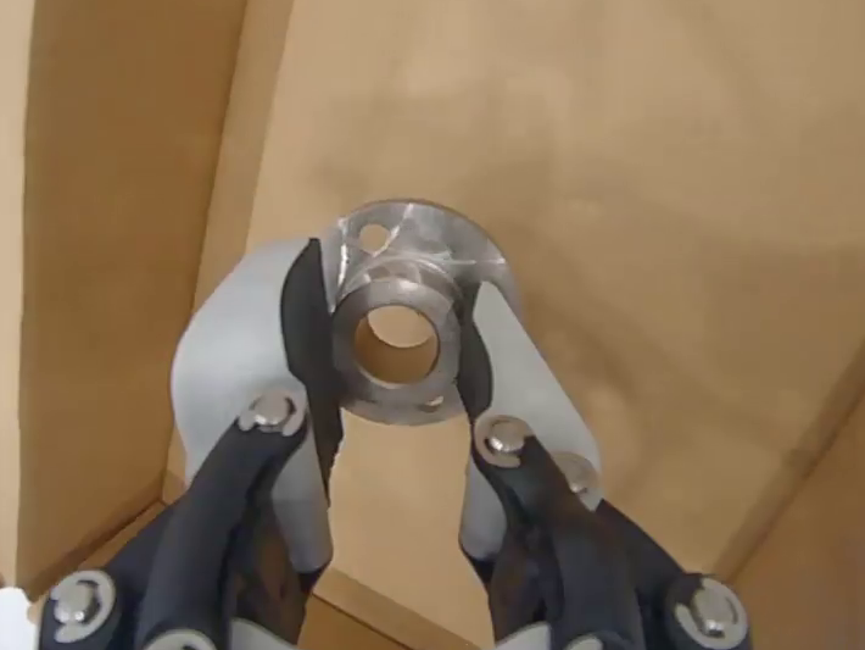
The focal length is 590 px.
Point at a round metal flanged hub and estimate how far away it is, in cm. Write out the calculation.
Position in the image: (411, 259)
Edge pixels: (412, 200), (435, 420)
Size in the image = sqrt((435 - 412)**2 + (420 - 200)**2) = 221 px
Physical size ~ 5.2 cm
Depth = focal length * physical size / size in the image = 590 * 5.2 / 221 = 13.9 cm
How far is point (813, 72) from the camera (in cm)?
12.7
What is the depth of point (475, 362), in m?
0.12
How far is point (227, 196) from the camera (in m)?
0.18
